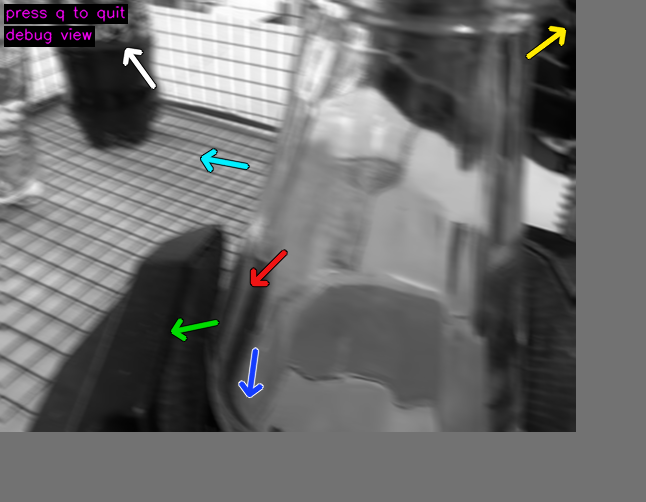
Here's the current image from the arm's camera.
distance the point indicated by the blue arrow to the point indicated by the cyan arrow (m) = 0.299
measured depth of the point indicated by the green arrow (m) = 0.069
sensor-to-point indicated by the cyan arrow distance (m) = 0.363
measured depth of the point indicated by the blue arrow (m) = 0.075
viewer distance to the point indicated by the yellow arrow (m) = 0.126
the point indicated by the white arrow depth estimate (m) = 0.331
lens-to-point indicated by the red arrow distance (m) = 0.075
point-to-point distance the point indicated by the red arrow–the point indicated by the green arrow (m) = 0.012
